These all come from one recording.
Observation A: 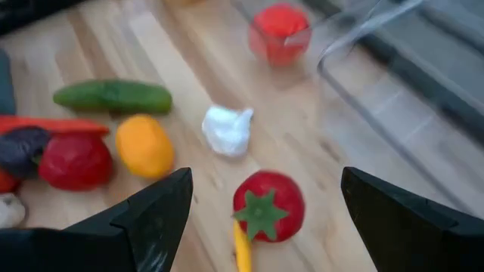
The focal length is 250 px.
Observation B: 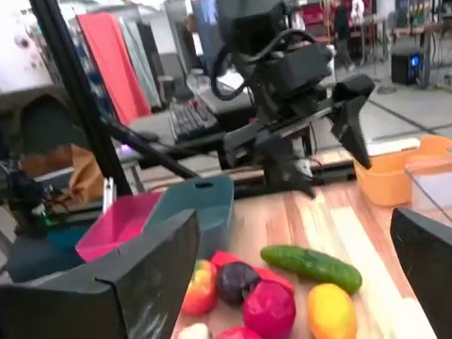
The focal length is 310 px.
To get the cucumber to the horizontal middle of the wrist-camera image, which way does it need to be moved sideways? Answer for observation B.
left
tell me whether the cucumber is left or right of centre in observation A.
left
